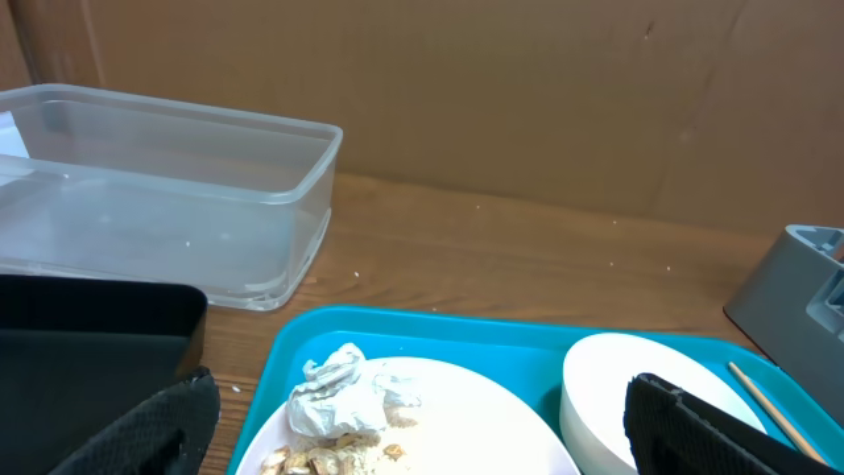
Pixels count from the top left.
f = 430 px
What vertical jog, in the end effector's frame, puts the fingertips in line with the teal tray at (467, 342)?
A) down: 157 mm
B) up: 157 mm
A) down: 157 mm
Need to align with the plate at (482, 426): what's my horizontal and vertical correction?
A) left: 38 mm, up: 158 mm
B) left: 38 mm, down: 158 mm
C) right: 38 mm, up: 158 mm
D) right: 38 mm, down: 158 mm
D) right: 38 mm, down: 158 mm
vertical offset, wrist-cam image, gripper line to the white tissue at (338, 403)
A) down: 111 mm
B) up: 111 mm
A) down: 111 mm
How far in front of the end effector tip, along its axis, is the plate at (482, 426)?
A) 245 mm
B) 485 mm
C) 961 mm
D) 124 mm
D) 124 mm
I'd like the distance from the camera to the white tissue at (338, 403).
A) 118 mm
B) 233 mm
B) 233 mm
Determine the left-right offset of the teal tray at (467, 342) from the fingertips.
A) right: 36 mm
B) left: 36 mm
A) right: 36 mm
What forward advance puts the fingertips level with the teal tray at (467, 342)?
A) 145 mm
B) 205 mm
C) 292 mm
B) 205 mm
